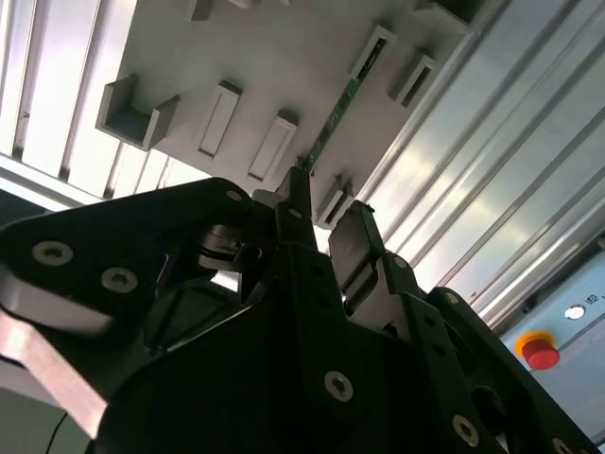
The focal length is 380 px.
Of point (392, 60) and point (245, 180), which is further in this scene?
point (245, 180)

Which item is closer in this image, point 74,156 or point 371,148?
point 371,148

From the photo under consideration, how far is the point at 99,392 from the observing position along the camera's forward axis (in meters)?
0.062

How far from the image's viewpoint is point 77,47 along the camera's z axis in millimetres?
273

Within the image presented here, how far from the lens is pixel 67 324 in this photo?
0.066m

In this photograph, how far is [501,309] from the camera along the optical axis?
0.383 meters

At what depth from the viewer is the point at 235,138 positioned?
0.294 meters

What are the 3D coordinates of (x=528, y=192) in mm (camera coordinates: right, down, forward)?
(195, -27, 318)

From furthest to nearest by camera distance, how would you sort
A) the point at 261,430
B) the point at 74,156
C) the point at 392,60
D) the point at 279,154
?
1. the point at 74,156
2. the point at 279,154
3. the point at 392,60
4. the point at 261,430

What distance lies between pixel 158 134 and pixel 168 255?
0.685ft

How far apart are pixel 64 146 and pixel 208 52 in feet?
0.500

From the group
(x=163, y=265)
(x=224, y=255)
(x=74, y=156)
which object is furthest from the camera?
(x=74, y=156)

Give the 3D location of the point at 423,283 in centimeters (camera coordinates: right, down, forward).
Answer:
(12.2, 5.9, 37.2)

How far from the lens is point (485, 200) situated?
323 millimetres

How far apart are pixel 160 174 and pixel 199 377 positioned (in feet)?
0.943

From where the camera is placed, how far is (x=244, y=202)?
4.52 inches

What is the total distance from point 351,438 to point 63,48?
0.325 metres

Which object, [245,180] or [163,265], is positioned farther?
[245,180]

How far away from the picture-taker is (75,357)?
0.212ft

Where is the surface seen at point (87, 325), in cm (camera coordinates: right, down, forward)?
(-3.8, 1.8, 6.6)

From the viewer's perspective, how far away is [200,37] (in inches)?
10.22

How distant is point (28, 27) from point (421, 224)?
1.130ft

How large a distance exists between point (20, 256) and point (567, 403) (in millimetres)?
524
